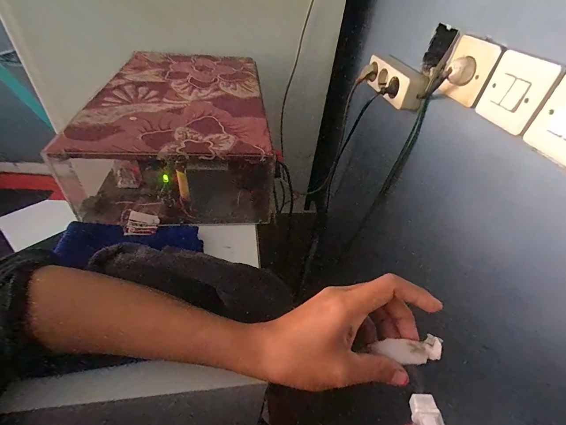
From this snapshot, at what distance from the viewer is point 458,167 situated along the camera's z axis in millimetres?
443

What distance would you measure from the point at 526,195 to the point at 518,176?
2.7 cm

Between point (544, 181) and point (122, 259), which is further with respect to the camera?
point (544, 181)

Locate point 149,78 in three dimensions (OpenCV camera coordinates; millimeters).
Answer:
(-236, -236, 492)

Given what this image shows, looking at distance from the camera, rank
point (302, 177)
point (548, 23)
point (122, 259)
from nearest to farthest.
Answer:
point (122, 259)
point (548, 23)
point (302, 177)

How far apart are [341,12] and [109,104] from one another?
1.770ft

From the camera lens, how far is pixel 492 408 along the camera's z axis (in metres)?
0.35

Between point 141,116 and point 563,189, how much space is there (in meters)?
0.51

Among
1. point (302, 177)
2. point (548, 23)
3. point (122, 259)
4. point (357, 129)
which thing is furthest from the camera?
point (302, 177)

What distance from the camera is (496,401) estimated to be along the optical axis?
1.136 feet

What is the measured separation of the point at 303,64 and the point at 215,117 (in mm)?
394

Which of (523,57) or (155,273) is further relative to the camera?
(523,57)

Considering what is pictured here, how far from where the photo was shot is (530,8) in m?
0.33

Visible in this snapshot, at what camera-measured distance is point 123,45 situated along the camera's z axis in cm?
94.3

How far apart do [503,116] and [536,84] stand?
0.05 metres

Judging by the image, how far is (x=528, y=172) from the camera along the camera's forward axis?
0.34 m

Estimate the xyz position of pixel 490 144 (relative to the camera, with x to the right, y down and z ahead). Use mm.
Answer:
(287, -94, 385)

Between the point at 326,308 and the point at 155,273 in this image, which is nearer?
the point at 326,308

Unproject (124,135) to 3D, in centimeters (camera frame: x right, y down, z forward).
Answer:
(-19.3, -9.3, 33.9)

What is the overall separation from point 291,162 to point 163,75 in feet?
1.39

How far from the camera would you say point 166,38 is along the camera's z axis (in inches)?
44.96

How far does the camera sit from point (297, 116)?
2.501 feet

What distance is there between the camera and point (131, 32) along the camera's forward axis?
95.2cm
